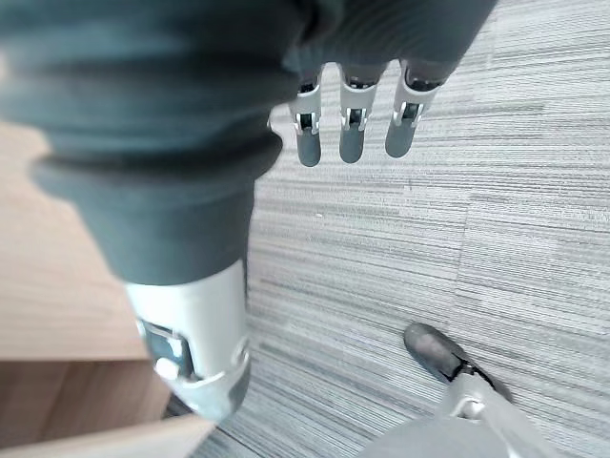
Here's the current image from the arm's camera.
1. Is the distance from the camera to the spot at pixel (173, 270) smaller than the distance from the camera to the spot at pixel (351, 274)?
Yes.
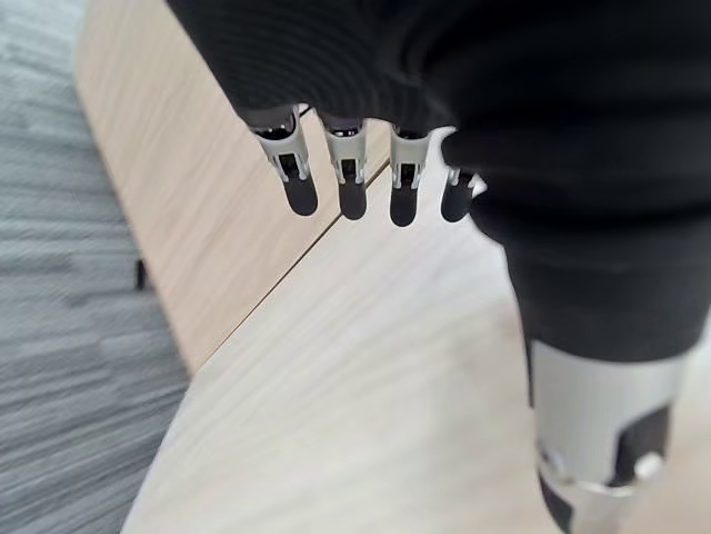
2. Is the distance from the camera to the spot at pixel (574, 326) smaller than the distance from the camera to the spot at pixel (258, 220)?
Yes.
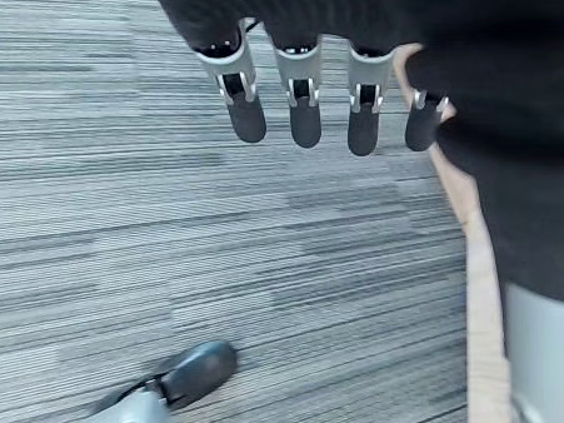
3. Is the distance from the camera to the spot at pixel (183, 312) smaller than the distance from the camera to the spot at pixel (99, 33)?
Yes.
